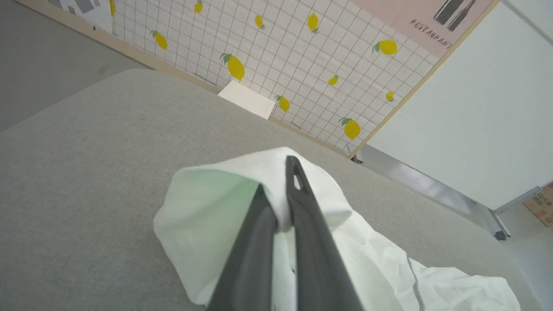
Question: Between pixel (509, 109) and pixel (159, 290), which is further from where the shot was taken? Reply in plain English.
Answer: Probably pixel (509, 109).

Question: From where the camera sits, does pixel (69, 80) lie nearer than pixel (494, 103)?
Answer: Yes.

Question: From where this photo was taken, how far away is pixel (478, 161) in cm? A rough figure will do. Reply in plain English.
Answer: Its depth is about 115cm.

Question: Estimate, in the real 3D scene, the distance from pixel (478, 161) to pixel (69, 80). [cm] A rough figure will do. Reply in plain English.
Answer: About 200cm.

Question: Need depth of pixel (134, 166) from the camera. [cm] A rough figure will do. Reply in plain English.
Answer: Looks like 27cm.

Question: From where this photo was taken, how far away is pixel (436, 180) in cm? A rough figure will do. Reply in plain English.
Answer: Approximately 129cm.

